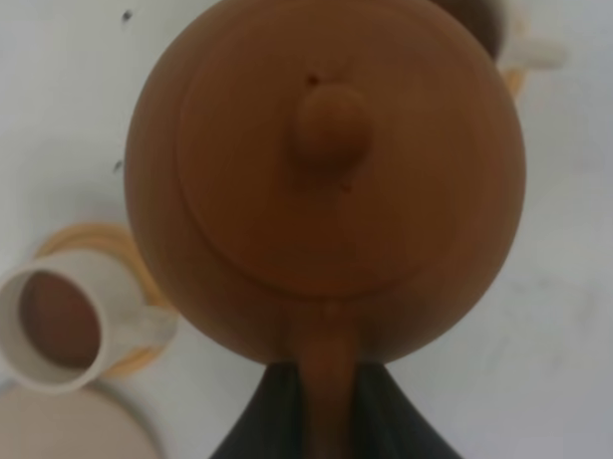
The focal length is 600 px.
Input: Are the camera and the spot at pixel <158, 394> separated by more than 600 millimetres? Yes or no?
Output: no
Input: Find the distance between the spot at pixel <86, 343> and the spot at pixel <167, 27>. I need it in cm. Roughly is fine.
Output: approximately 14 centimetres
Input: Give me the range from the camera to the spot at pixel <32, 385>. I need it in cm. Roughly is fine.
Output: approximately 25 centimetres
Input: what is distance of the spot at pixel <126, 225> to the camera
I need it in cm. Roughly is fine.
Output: approximately 28 centimetres
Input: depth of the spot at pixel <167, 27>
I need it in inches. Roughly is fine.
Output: approximately 10 inches
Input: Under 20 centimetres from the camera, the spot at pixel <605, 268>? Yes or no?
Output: no
